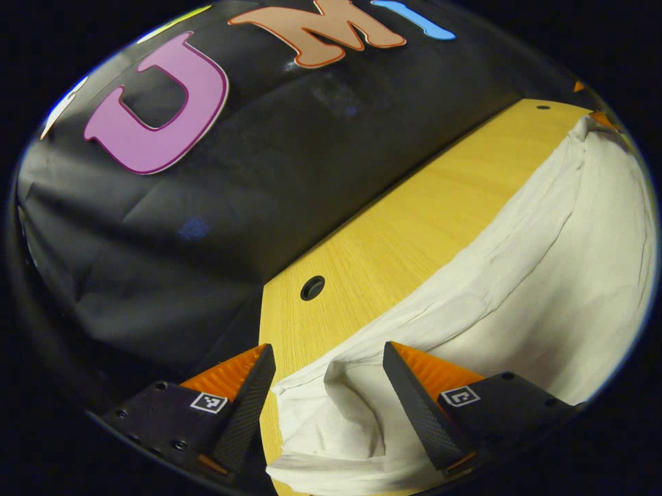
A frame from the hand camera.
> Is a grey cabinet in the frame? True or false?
False
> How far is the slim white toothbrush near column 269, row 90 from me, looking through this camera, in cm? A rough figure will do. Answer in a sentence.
This photo doesn't show any slim white toothbrush.
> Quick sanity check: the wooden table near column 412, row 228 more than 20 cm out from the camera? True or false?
True
